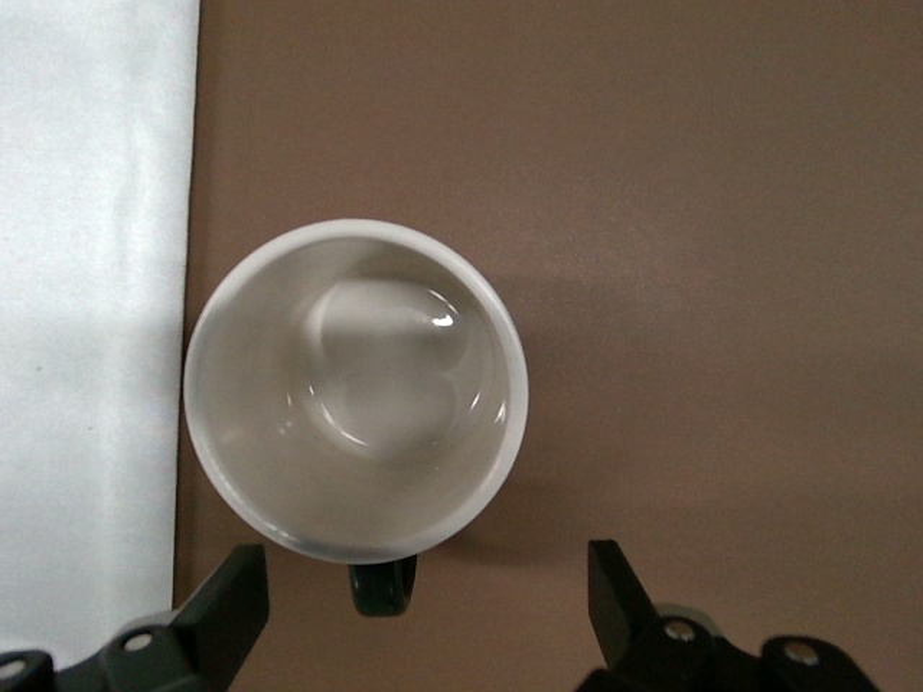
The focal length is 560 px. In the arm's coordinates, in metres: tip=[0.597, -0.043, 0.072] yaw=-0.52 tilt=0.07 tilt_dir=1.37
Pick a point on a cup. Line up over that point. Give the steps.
Cup: at (356, 381)
Spot straight below the gripper: (428, 551)
Offset right in the picture ≈ -0.036 m
Offset up in the picture ≈ 0.042 m
Picture right, in the arm's axes = (cos(yaw), sin(yaw)) = (cos(-0.52), sin(-0.52)) = (0.868, -0.497)
Picture up, in the arm's axes = (-sin(yaw), cos(yaw)) = (0.497, 0.868)
Move = offset right · picture right + offset up · picture up = -0.036 · (0.868, -0.497) + 0.042 · (0.497, 0.868) = (-0.010, 0.054) m
Goal = tip + move = (0.597, -0.043) + (-0.010, 0.054) = (0.587, 0.011) m
Distance to move = √((-0.010)² + 0.054²) = 0.055 m
Lined up already (within 0.02 m)? 0.055 ≥ 0.02, so no
